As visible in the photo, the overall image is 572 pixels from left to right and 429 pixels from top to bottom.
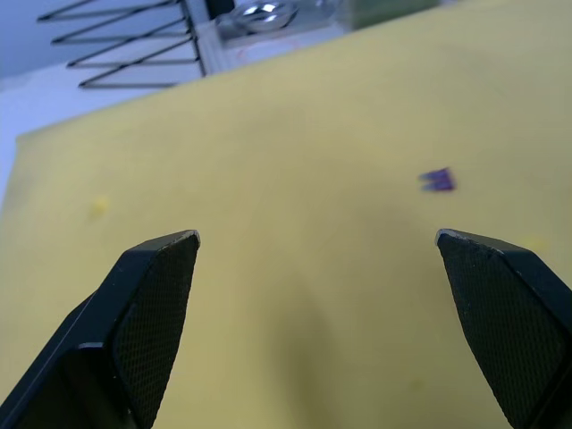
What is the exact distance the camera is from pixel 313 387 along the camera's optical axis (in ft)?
0.432

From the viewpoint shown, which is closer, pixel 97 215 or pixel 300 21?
pixel 97 215

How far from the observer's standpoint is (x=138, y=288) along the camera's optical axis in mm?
64

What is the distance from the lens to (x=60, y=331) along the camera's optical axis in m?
0.058

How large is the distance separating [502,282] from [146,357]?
0.240ft

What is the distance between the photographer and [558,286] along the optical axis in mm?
65

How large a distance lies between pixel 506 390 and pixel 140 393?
0.238 ft

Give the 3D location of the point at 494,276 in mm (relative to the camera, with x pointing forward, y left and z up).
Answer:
(75, -45, -14)

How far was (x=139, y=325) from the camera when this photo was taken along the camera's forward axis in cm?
6.4

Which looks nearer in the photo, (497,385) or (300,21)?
(497,385)

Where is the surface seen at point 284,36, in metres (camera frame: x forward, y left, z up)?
(0.516, 0.003, 0.260)

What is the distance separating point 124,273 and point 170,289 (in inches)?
0.53

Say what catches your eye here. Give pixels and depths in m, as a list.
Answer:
- purple fuse [436, 180]: 0.231 m

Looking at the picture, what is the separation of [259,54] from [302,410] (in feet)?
1.542

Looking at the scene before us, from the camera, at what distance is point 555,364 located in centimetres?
5.9

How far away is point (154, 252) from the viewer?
0.243 feet

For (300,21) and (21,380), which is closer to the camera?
(21,380)

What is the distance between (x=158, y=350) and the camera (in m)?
0.071
